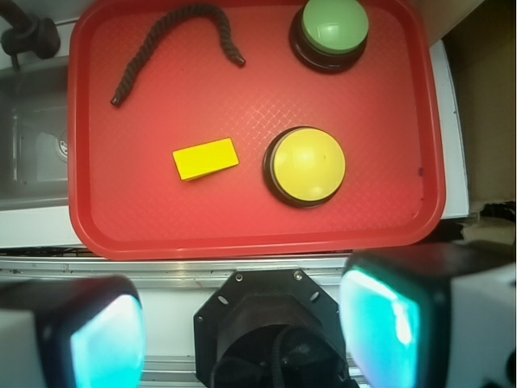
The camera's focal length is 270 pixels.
how wide the block is, in cm? Roughly is fine. Reply in plain English.
=> The block has a width of 3 cm.
What size is the block along its longest edge, in cm? Roughly is fine. Reply in plain English.
=> In the real world, the longest dimension of the block is about 6 cm.
Quick check: how far is the block @ (205, 158) from the yellow button @ (306, 163), in cm? Roughly is fine. Reply in plain English.
=> The direct distance between the block and the yellow button works out to 10 cm.
What's the depth of the yellow button in this frame, in cm? Roughly is fine. Reply in plain English.
=> The yellow button lies at roughly 26 cm from the camera.
open gripper how much for the yellow button, in cm? Roughly is fine. Reply in plain English.
=> To grasp the yellow button, the gripper must open about 7 cm.
